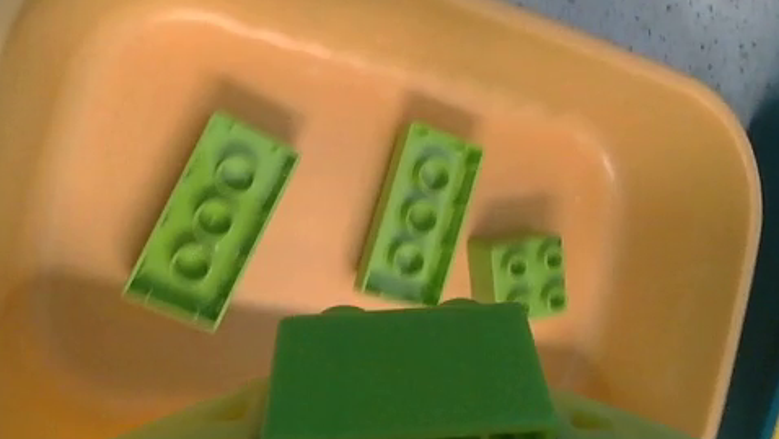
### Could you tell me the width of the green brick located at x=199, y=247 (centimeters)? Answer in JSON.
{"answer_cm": 3.1}

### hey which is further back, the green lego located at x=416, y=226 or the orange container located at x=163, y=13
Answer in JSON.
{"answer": "green lego"}

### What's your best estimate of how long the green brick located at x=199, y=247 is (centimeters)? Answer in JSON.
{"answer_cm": 6.4}

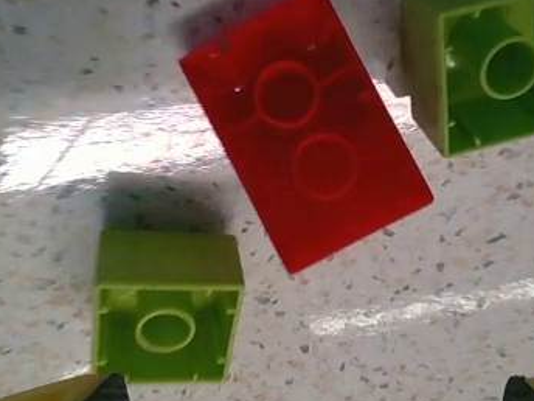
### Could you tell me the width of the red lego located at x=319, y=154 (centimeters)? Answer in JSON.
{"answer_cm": 3.1}

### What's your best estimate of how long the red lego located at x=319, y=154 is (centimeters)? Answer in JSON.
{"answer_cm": 4.7}

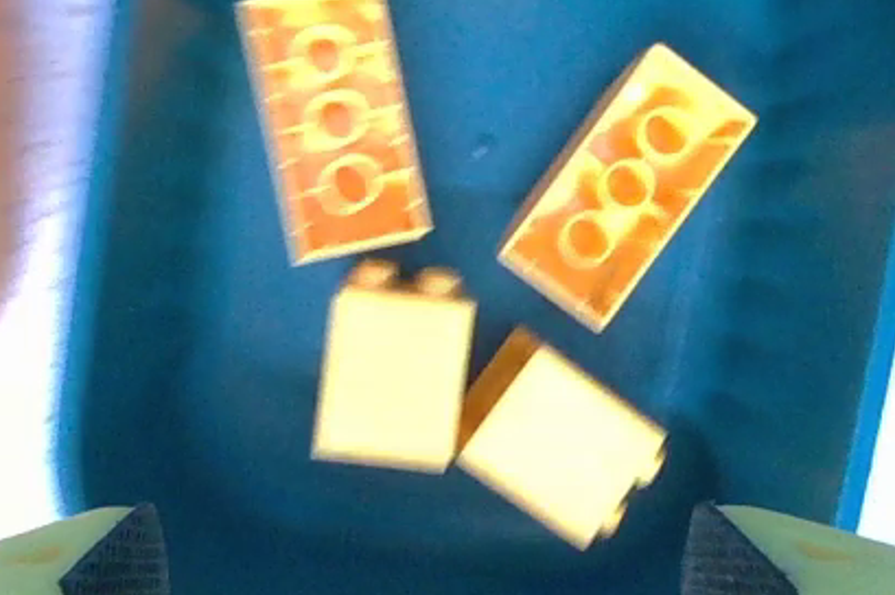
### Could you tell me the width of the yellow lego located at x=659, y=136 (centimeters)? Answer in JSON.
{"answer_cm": 3.3}

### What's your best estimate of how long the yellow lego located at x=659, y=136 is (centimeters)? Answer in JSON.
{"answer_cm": 6.6}

